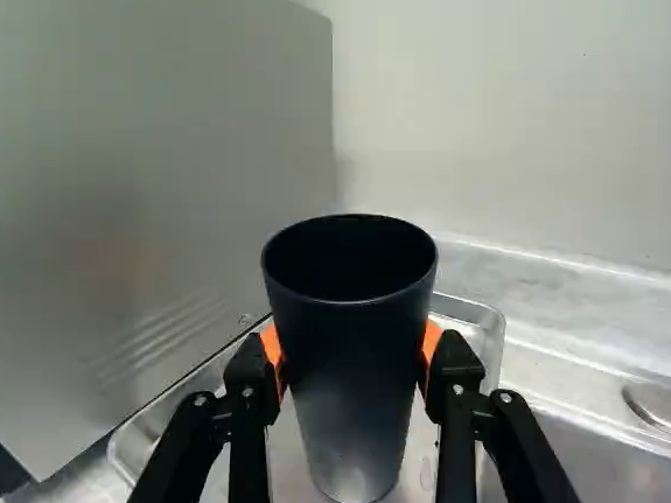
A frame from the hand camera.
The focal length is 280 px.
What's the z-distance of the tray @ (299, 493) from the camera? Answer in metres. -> 0.190 m
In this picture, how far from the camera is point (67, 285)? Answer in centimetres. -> 16.1 cm
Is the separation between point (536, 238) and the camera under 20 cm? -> no
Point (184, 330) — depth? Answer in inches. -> 9.1 in
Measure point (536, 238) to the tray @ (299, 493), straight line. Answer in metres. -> 0.357 m
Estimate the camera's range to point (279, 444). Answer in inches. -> 8.6 in
